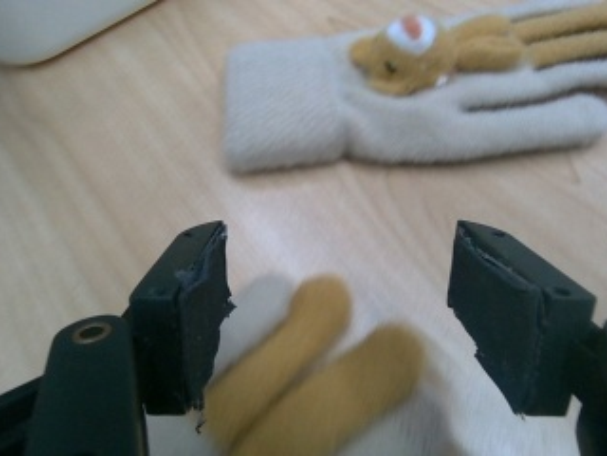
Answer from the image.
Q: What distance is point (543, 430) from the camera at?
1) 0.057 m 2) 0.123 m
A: 2) 0.123 m
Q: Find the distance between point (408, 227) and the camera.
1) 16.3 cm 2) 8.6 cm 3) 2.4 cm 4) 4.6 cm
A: 1) 16.3 cm
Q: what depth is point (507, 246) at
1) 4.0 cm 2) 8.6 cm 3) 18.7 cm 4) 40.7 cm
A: 2) 8.6 cm
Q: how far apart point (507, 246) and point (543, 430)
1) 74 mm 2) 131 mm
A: 1) 74 mm
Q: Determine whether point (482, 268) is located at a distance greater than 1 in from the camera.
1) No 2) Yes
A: 2) Yes
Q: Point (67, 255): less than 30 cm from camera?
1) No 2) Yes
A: 2) Yes
